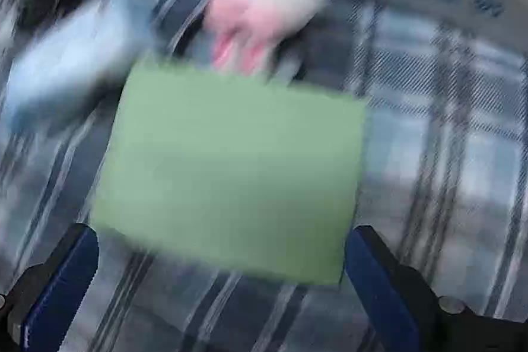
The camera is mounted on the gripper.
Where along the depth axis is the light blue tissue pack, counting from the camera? 144 millimeters
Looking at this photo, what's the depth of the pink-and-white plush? 126 millimeters
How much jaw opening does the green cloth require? 92 millimeters
